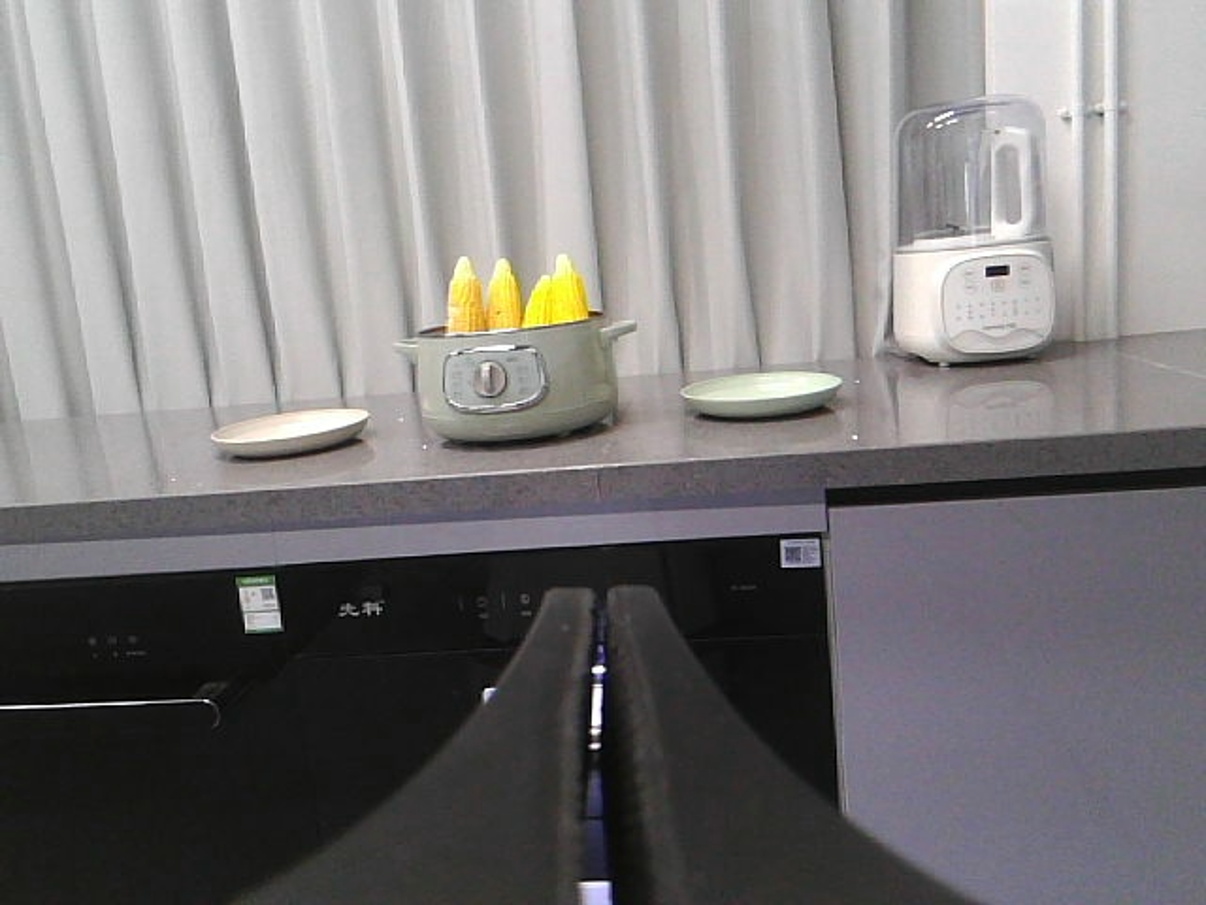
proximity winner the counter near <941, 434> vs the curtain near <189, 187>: The counter.
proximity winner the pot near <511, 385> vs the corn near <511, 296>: The pot.
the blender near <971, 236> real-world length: 0.4 m.
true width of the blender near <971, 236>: 0.2 m.
